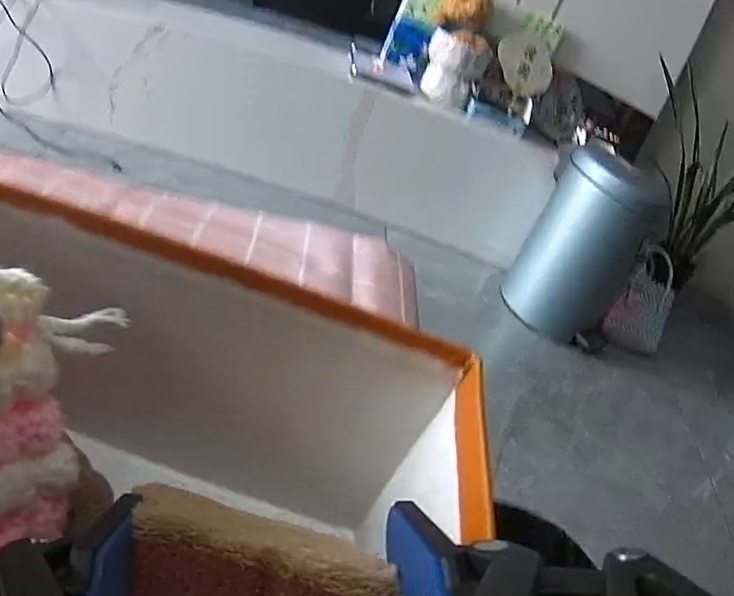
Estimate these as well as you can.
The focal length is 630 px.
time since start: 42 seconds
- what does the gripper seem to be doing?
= moving a soft item into or out of a box
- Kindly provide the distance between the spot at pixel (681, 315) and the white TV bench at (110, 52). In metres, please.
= 1.78
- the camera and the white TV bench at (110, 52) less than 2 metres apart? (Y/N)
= Y.
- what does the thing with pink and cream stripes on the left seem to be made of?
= it looks like it's made of fluffy yarn or fabric.
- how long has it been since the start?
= 42 seconds
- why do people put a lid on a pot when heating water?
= it keeps the heat in so the water boils faster.
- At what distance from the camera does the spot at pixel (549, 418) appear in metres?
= 1.17
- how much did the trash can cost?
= can't tell from the photo
